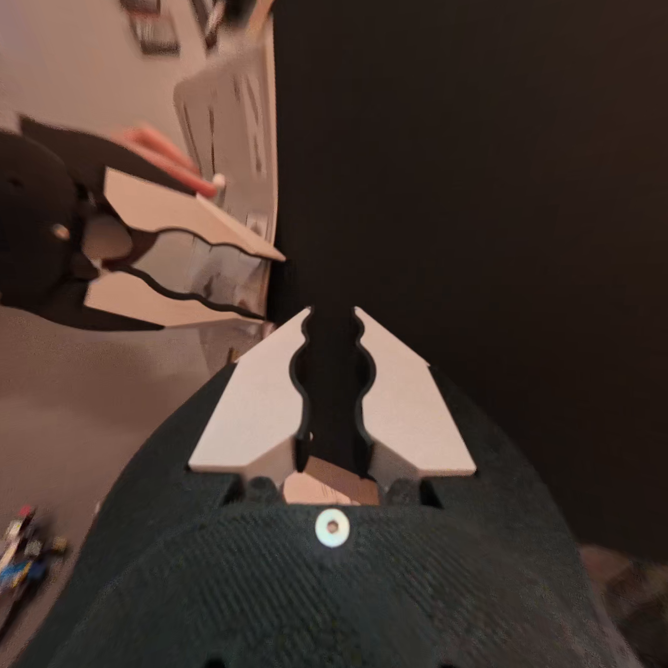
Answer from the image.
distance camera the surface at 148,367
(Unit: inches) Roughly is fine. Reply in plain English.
From the lens, the surface at 148,367 is about 16in away.
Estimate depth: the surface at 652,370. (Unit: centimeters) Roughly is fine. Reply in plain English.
The surface at 652,370 lies at roughly 9cm from the camera.
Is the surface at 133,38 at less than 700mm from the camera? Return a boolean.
True
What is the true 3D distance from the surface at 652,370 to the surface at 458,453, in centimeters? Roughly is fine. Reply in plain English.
The surface at 458,453 lies at a distance from the surface at 652,370 of about 8cm.
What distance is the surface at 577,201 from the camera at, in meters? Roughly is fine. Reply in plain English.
From the viewpoint of this photo, the surface at 577,201 is 0.09m away.
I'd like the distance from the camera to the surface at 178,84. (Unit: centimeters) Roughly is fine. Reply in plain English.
In this image, the depth of the surface at 178,84 is roughly 21cm.
